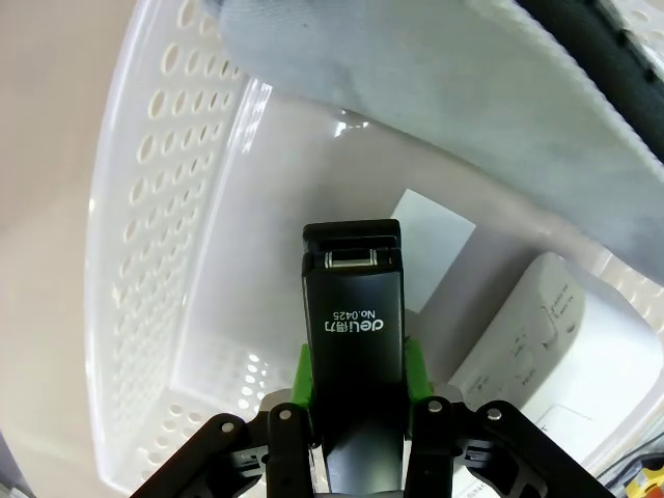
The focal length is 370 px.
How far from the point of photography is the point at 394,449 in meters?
0.118

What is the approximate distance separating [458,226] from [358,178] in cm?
5.1

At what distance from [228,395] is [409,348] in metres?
0.133

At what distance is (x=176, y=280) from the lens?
16.4cm

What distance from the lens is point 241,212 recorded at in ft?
0.548

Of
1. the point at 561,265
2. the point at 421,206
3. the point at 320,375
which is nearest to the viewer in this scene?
the point at 320,375

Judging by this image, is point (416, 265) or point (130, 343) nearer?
point (130, 343)

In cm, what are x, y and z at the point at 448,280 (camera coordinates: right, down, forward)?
(5.3, 0.6, 17.6)

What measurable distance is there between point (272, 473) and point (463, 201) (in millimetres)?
136

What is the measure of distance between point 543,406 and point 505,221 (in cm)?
8.8

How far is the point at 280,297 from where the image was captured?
18.5 centimetres

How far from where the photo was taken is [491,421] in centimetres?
9.5

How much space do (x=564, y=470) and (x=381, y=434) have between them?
0.204ft

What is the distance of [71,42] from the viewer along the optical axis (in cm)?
12.9

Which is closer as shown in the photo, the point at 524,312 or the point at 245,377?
the point at 524,312

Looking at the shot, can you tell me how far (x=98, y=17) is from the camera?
0.125 meters

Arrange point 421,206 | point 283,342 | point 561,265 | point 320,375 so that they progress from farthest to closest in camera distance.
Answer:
point 283,342, point 421,206, point 561,265, point 320,375

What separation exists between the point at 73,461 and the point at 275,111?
0.382 metres

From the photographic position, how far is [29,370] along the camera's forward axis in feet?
0.734

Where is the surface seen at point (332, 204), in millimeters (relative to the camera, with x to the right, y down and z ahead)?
(-3, -28, 164)

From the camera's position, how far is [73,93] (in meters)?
0.142

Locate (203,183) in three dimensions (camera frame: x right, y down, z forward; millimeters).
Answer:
(-57, -36, 147)

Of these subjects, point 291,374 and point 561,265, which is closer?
point 561,265
